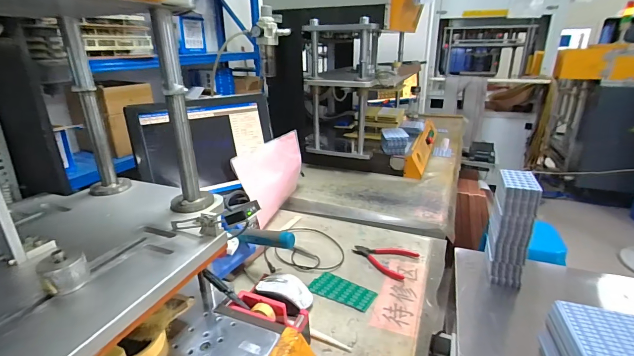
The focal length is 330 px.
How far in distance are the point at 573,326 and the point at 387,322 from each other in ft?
0.90

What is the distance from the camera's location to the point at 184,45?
81.87 inches

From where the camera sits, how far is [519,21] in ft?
7.29

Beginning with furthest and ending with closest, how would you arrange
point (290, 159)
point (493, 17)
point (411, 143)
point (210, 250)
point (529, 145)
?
point (529, 145)
point (493, 17)
point (411, 143)
point (290, 159)
point (210, 250)

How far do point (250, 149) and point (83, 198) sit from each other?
0.42 m

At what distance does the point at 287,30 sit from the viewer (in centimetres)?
115.6

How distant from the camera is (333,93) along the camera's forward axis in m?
1.82

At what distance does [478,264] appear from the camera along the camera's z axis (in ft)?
2.90

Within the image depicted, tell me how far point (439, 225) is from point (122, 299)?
2.553 feet

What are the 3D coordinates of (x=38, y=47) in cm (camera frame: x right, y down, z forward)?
(-45.5, -21.3, 54.0)

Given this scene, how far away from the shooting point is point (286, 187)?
3.326 ft

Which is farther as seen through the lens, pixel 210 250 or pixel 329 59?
pixel 329 59

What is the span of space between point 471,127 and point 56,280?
2356mm

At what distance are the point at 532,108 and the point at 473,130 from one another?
43.3 centimetres

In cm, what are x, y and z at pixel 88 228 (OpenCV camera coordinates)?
(-30.3, 6.7, 44.6)

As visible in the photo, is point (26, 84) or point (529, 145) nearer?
point (26, 84)

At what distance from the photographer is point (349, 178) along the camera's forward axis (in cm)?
121.2

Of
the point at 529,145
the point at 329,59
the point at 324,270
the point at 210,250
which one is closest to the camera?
the point at 210,250

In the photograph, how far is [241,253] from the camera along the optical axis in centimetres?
70.4

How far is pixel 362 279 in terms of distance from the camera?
70.3 centimetres

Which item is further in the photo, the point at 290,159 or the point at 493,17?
the point at 493,17

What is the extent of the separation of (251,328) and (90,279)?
221 millimetres

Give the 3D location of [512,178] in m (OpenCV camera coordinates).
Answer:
(0.466, -0.001, 0.783)
